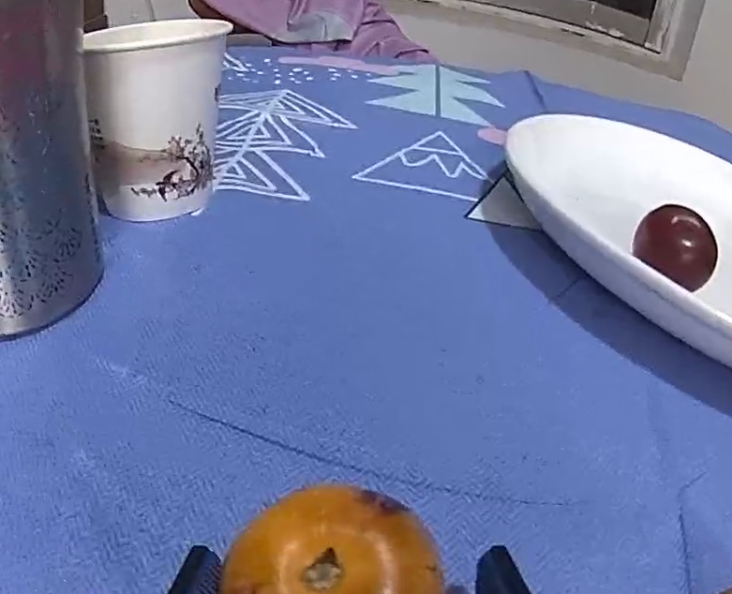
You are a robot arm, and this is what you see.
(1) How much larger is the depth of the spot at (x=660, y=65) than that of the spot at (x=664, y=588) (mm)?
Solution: 1138 millimetres.
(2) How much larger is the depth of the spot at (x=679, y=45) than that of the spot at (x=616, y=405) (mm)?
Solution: 1059 millimetres.
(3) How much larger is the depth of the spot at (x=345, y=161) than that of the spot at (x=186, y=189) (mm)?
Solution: 66 millimetres.
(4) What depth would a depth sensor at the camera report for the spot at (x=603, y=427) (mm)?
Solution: 177 millimetres.
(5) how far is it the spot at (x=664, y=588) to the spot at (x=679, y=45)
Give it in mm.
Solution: 1533 millimetres.
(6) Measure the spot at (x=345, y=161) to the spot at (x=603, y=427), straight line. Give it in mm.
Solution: 201 millimetres.
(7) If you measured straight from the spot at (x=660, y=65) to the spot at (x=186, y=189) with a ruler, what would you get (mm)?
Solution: 1433 millimetres.
